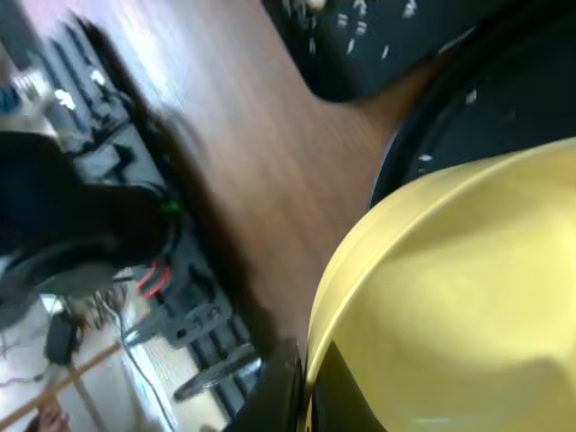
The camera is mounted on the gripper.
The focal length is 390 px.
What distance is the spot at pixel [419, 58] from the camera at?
265 mm

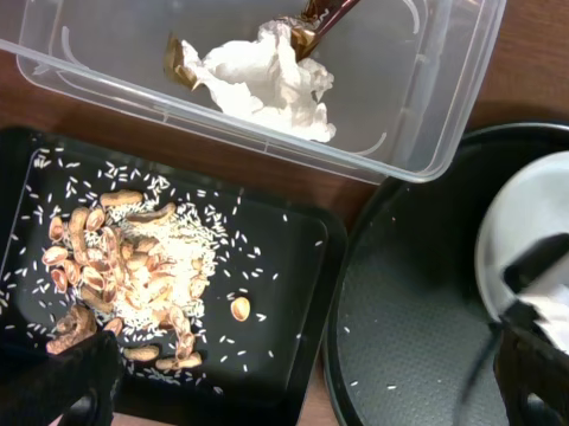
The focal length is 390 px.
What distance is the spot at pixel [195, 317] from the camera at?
329 mm

